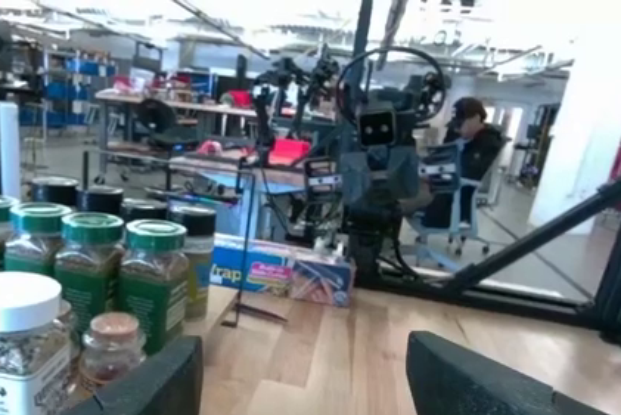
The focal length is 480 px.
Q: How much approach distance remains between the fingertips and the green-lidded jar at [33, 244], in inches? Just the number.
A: 9.6
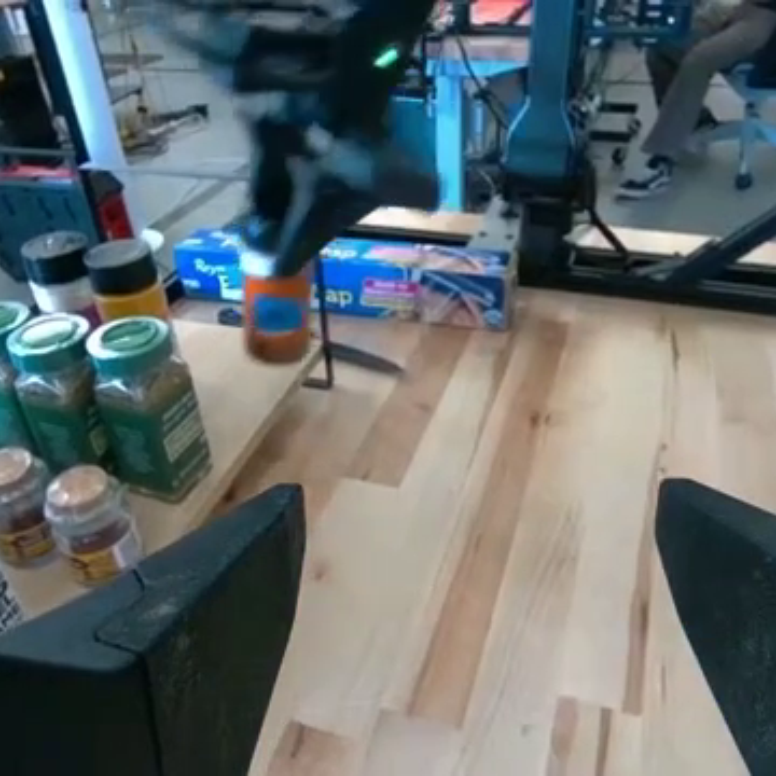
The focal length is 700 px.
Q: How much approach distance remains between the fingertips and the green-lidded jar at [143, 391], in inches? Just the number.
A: 10.4
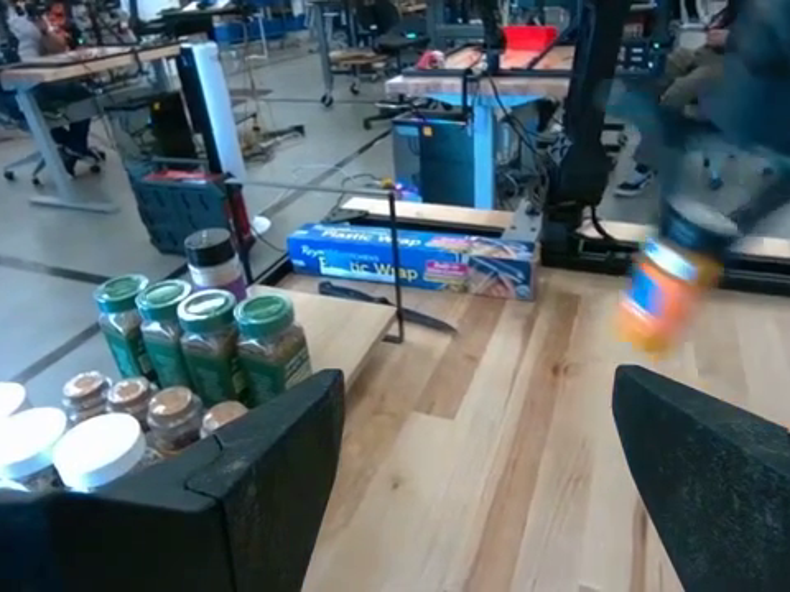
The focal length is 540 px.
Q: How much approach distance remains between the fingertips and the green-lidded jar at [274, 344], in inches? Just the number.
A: 10.8
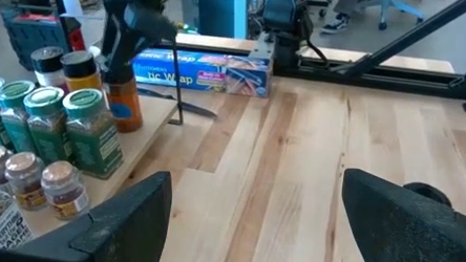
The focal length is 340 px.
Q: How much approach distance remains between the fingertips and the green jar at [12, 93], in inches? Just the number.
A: 11.5
